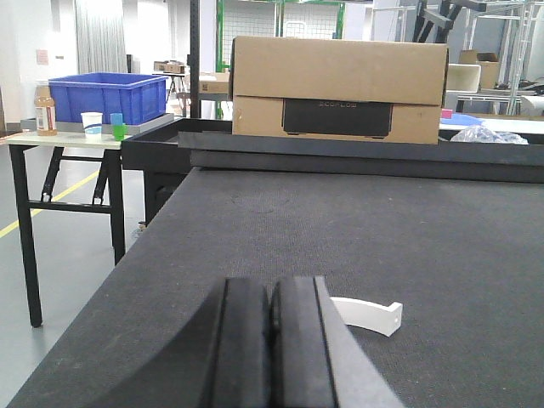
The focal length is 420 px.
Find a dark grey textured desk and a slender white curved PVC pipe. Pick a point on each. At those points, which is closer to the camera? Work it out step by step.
Dark grey textured desk: pixel (425, 229), depth ≈ 64.7 cm
Slender white curved PVC pipe: pixel (367, 313), depth ≈ 40.0 cm
Depths: 40.0 < 64.7
Closer to the camera: slender white curved PVC pipe
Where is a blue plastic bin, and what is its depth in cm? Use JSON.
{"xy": [106, 96], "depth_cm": 144.3}
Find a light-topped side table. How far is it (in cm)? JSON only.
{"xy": [71, 138], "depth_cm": 136.1}
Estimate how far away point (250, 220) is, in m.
0.66
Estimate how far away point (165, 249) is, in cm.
55.4
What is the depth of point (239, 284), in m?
0.10
